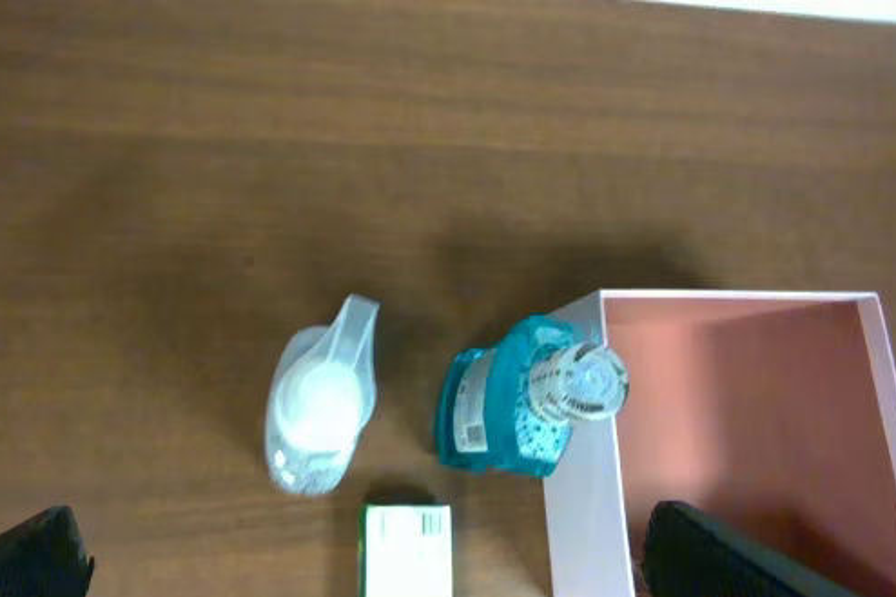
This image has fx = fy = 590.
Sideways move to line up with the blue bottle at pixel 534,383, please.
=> right: 7.1 cm
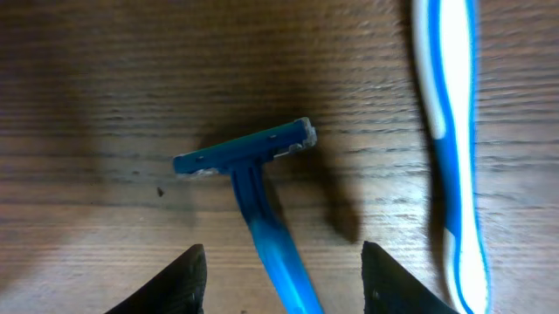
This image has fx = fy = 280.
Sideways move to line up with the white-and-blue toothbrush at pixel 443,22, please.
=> right: 4.1 cm
